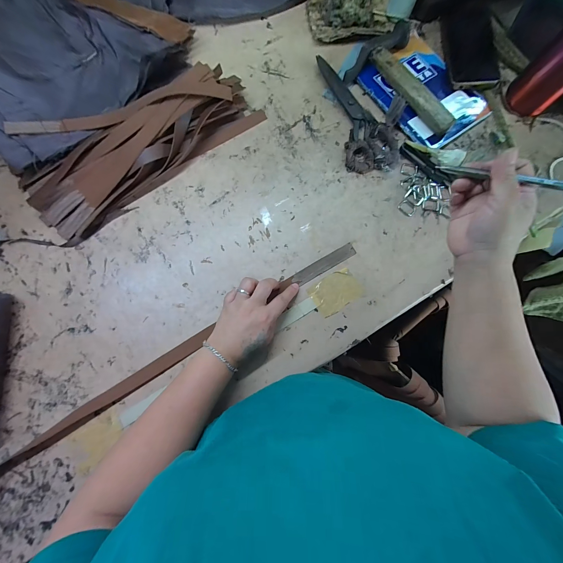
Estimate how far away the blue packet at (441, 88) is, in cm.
43.3
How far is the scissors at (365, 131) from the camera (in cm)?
42.3
